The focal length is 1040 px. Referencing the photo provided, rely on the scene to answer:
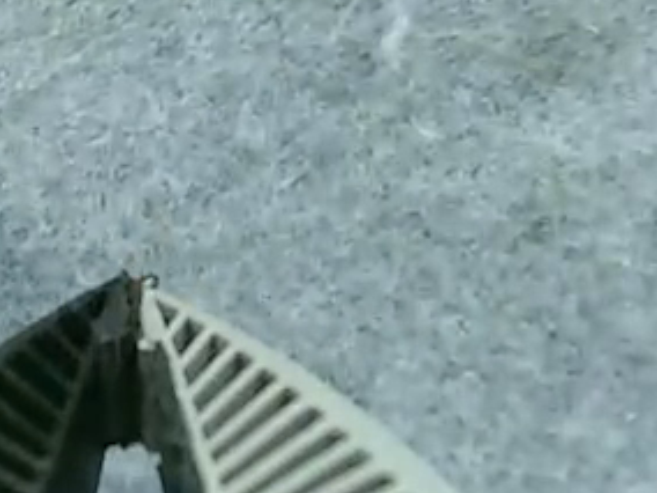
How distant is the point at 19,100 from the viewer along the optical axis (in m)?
0.155

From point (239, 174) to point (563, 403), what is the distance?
53mm

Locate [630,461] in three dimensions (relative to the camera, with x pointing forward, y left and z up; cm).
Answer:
(14.1, -3.7, -2.7)

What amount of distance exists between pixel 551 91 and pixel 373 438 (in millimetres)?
69

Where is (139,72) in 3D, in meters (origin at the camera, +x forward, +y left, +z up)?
(0.154, 0.028, 0.026)

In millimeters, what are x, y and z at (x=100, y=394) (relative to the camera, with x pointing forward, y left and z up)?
(118, 26, -17)

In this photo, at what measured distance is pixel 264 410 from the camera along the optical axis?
104mm

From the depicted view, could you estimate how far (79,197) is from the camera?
0.498 feet

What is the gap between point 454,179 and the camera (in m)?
0.149

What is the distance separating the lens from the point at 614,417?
14.2 cm

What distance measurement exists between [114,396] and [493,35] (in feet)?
0.244

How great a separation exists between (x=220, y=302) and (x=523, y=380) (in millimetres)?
42

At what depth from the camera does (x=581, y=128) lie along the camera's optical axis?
148mm

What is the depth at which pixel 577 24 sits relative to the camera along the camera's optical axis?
15.1 centimetres

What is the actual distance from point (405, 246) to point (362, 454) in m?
0.053

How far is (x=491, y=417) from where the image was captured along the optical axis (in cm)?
14.3

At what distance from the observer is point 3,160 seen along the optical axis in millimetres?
154

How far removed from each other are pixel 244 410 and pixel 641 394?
6.1 cm
